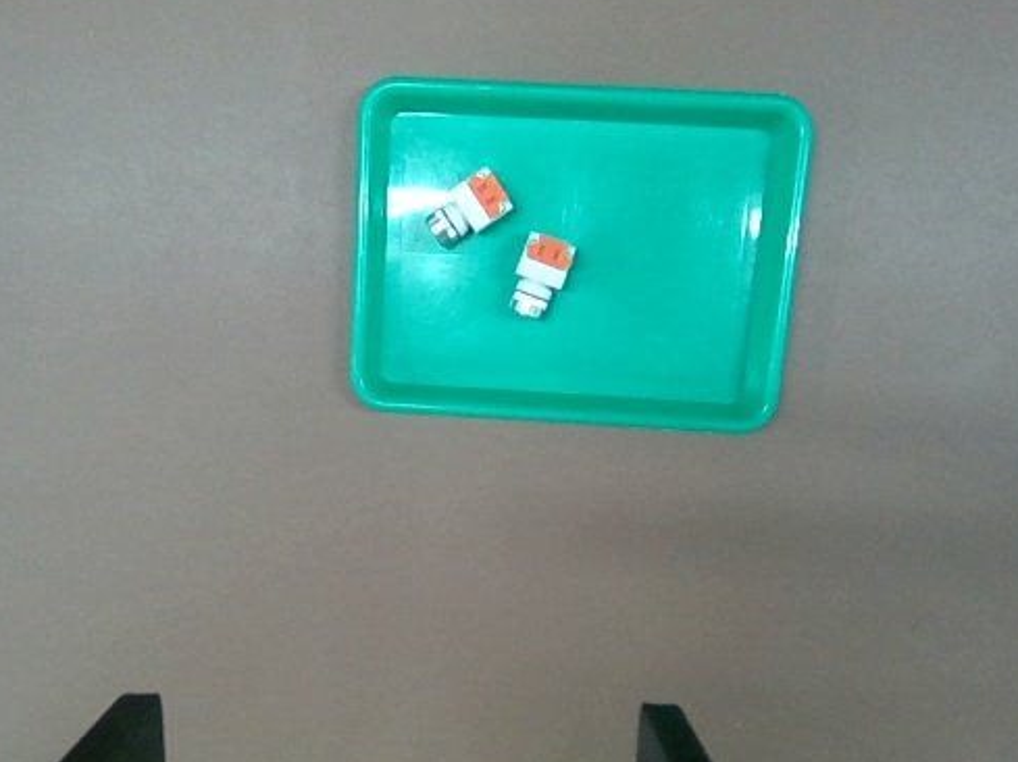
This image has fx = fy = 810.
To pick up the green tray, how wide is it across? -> Maybe 33.6 cm.
